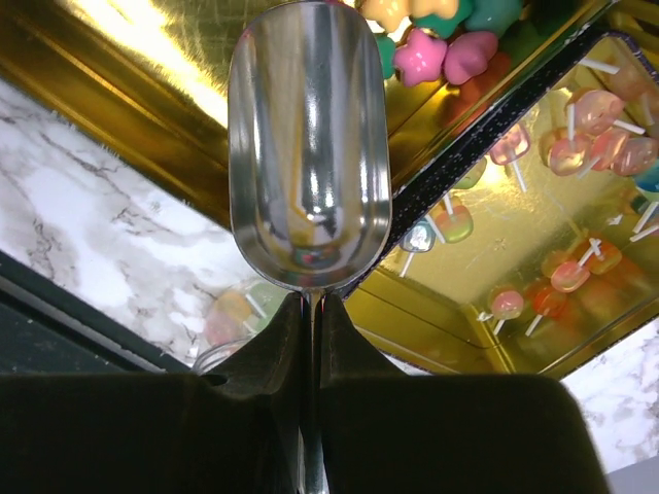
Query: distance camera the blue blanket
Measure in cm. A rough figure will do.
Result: I'd need a view that shows the blue blanket, and this one doesn't.
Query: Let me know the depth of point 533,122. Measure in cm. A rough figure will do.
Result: ~20 cm
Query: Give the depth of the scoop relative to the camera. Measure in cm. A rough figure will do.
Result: ~15 cm
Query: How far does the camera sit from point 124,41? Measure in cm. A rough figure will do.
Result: ~17 cm
